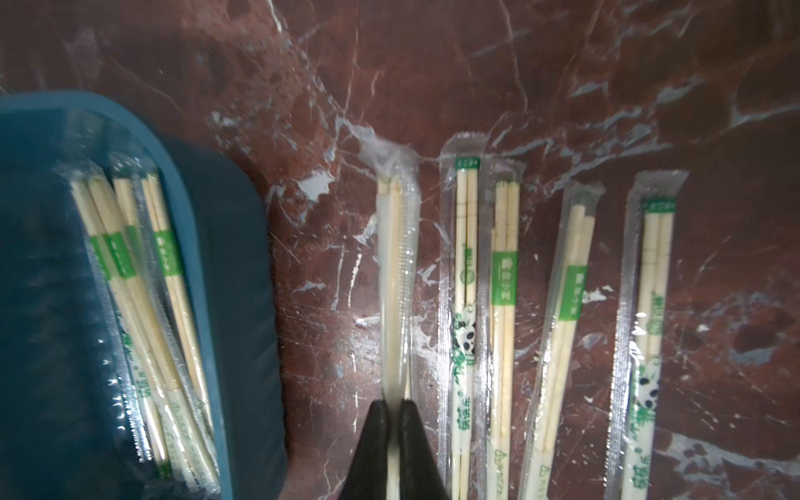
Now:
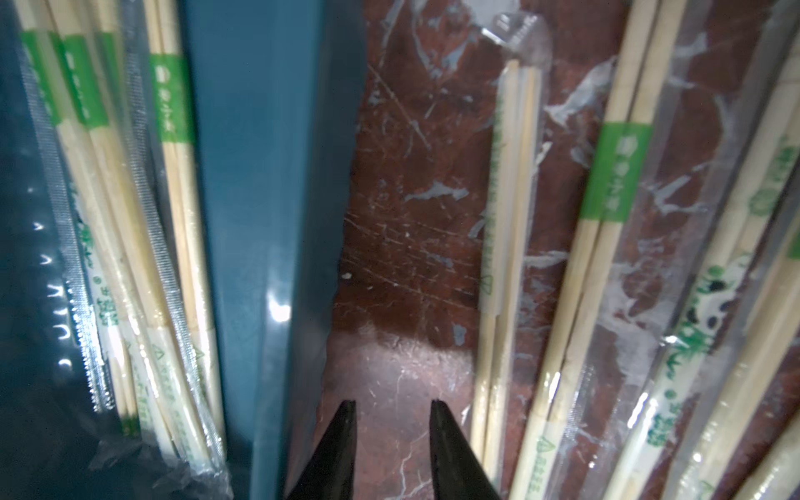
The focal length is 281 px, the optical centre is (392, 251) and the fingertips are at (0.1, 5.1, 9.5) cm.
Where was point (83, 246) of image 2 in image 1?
[126, 348]
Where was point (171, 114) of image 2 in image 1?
[168, 261]
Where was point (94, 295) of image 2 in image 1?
[134, 378]
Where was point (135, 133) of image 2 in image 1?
[150, 273]
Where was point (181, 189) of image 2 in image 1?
[178, 301]
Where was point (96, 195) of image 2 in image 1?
[132, 315]
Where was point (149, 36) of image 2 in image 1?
[152, 223]
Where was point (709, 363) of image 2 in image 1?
[477, 371]
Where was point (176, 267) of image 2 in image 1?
[181, 348]
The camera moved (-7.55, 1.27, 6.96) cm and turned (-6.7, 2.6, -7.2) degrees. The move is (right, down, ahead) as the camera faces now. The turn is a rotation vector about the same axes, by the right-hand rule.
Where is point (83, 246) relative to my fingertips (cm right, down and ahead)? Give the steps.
In image 1: (126, 348)
Lens distortion: small, but non-square pixels can throw off triangulation
Depth ~ 11.9 cm
Right of the camera = (x - centre x) * depth / focal length = (83 - 392) * 11.9 / 281 = -13.1 cm
Down from the camera = (y - centre y) * depth / focal length = (246 - 251) * 11.9 / 281 = -0.2 cm
Offset = (right, down, depth) - fingertips = (-13.1, -0.2, 11.9) - (0.1, 5.1, 9.5) = (-13.2, -5.3, 2.4) cm
Between the fingers? no
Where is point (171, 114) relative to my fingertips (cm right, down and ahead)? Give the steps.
In image 1: (168, 261)
Lens distortion: small, but non-square pixels can throw off triangulation
Depth ~ 10.0 cm
Right of the camera ~ -7.8 cm
Down from the camera ~ -4.5 cm
Offset = (right, down, depth) - fingertips = (-7.8, -4.5, 10.0) - (0.1, 5.1, 9.5) = (-7.9, -9.6, 0.5) cm
Between the fingers? no
